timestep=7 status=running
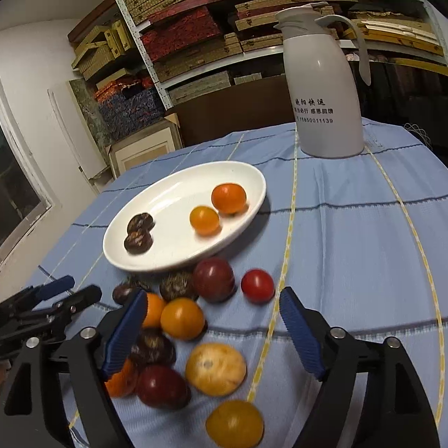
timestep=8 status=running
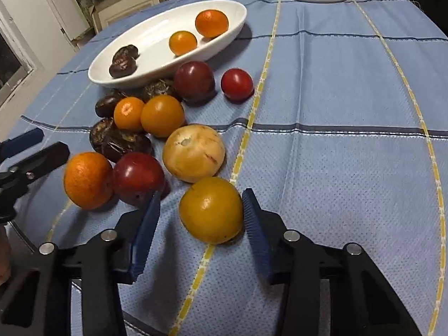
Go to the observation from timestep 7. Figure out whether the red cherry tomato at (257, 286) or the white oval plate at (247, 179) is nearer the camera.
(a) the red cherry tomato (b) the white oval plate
a

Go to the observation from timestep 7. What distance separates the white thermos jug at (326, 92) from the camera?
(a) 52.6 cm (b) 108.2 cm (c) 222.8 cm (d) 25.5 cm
d

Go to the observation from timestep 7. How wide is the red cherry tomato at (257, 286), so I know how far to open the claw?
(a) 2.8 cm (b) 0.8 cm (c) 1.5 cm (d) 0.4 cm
a

